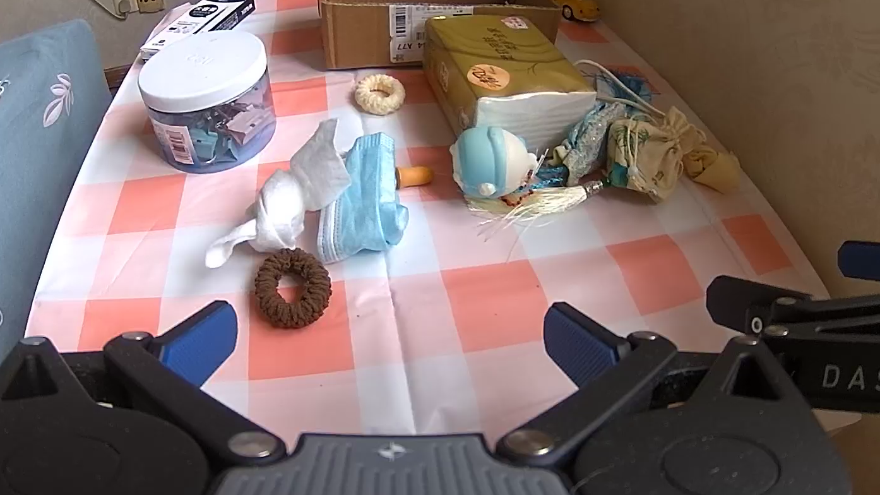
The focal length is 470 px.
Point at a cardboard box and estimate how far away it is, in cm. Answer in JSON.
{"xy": [377, 5], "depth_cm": 38.1}
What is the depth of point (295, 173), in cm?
26.2
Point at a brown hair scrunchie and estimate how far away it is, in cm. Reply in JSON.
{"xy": [286, 316], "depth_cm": 23.6}
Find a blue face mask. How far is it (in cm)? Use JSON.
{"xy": [366, 216], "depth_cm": 26.4}
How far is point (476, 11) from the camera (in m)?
0.39
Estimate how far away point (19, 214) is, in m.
0.58
